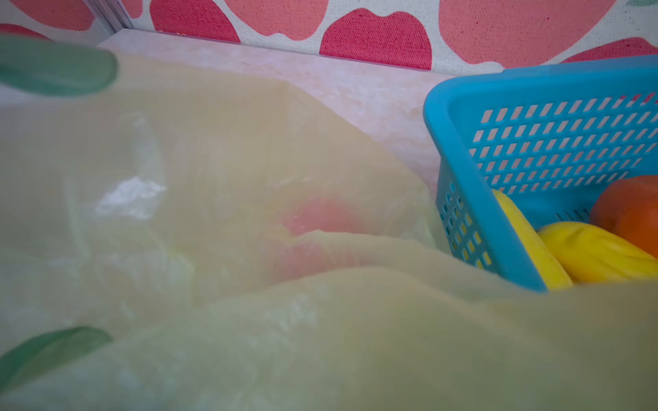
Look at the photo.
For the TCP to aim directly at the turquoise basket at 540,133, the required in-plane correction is 0.162 meters right and 0.051 meters up.
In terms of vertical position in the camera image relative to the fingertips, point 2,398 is further down.
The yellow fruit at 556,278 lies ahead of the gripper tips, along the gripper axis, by 0.042 meters.
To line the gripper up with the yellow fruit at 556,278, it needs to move 0.135 meters right.
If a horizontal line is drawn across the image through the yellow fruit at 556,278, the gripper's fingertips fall below it.
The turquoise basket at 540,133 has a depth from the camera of 0.179 meters.
